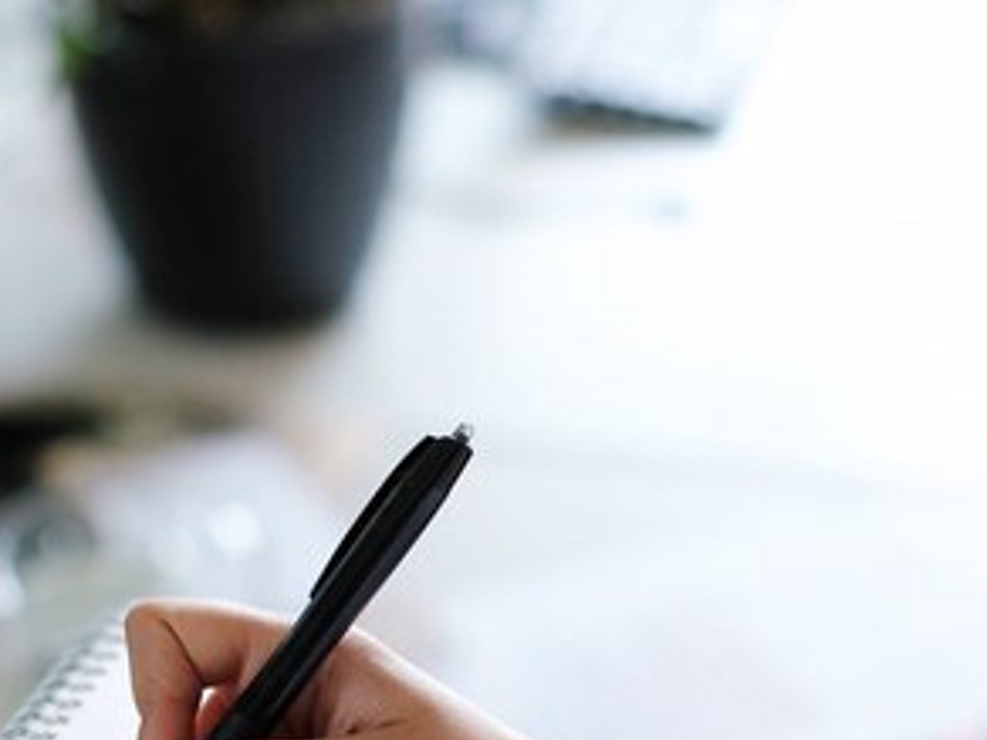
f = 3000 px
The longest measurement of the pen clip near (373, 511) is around 4.2 centimetres.
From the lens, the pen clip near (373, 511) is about 62.5 centimetres away.
